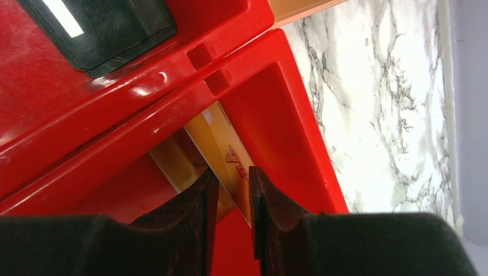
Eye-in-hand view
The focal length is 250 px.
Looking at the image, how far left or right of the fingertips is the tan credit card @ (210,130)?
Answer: left by 0.4 in
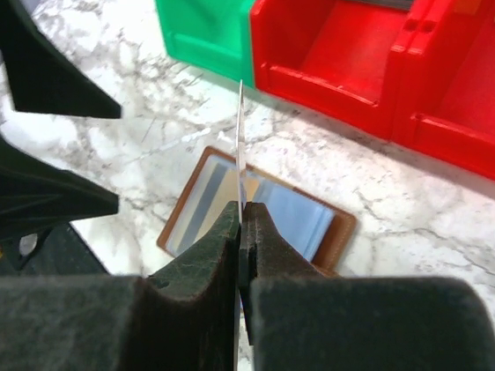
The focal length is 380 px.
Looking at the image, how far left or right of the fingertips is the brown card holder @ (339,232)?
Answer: right by 2.4 in
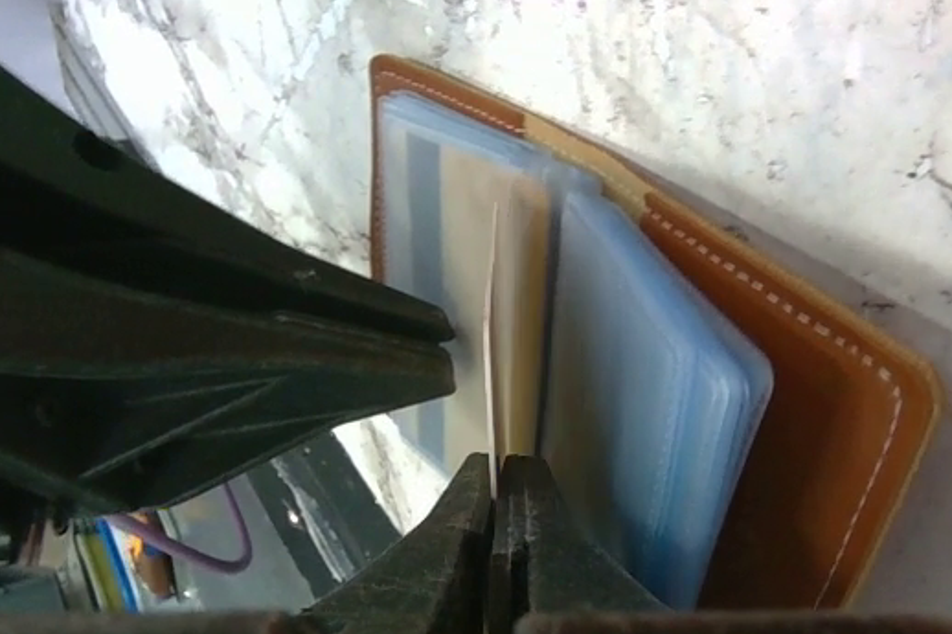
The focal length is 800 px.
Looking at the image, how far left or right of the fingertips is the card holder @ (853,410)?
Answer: right by 1.9 in
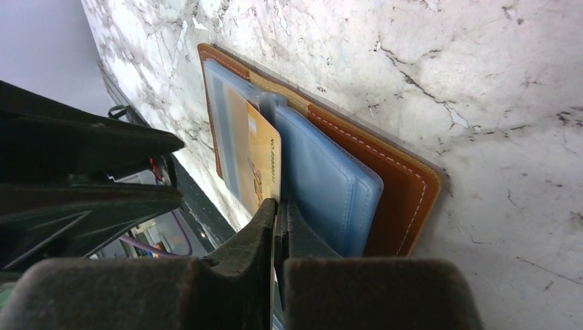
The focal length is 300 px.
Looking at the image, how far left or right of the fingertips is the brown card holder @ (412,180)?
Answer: right by 1.7 in
